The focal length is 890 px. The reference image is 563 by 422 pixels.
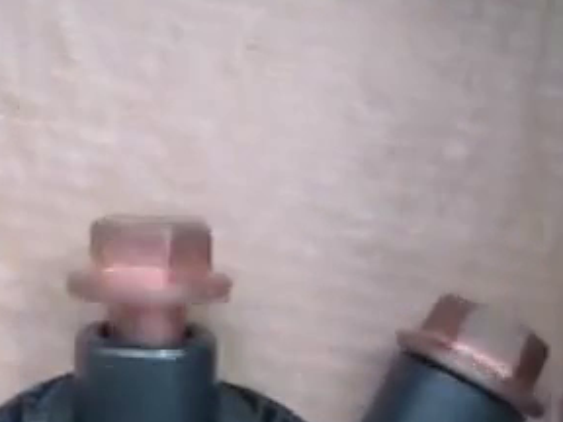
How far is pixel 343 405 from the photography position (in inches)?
5.15

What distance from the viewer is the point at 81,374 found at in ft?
0.363

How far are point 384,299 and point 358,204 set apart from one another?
0.015m

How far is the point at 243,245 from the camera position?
0.439 feet

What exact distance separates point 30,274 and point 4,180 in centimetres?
1.5

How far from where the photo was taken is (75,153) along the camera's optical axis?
0.135 metres

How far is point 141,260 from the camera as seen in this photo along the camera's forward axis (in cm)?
10.7

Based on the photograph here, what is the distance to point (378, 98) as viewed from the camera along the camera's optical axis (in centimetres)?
13.7

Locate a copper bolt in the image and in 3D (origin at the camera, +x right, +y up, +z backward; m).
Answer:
[151,262], at (-0.016, -0.006, -0.107)

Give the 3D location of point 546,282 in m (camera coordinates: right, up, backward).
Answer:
(0.039, -0.011, -0.133)

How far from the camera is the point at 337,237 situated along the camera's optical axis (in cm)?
13.4

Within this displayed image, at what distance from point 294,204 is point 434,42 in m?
0.033

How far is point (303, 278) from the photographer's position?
0.436ft

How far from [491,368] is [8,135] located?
0.260ft

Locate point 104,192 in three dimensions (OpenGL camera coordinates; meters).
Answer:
(-0.027, 0.003, -0.134)
